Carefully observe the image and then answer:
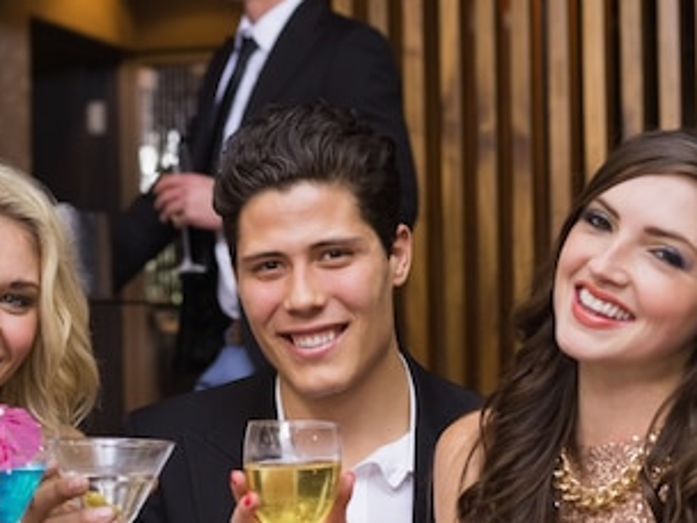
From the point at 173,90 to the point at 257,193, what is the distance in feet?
24.9

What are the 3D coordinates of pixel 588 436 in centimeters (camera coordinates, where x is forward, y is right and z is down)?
(225, 31, 23)

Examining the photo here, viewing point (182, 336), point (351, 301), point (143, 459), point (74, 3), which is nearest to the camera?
point (143, 459)

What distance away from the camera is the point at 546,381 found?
2301 millimetres

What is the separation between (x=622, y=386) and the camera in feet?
7.27

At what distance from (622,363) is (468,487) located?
259 mm

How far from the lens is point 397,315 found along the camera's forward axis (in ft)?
16.3

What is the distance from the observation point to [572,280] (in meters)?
2.15

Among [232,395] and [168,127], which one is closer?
[232,395]

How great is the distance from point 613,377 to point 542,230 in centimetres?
262

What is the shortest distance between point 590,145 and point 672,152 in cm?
259

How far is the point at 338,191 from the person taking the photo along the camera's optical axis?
2.46 metres

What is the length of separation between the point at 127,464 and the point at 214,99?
2.49 m

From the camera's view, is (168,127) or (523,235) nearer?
(523,235)

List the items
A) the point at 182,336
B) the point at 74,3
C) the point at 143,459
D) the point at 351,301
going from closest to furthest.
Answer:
the point at 143,459 → the point at 351,301 → the point at 182,336 → the point at 74,3

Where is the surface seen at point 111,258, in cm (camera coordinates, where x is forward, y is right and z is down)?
(476, -66, -1)

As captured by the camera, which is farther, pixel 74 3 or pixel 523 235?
pixel 74 3

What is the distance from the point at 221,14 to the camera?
384 inches

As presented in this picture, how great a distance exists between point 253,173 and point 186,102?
24.7 ft

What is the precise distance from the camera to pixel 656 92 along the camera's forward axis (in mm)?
4809

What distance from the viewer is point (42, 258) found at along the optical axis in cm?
237

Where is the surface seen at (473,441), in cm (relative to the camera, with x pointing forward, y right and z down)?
(231, 17, 24)

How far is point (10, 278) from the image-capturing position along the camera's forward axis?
7.51 feet
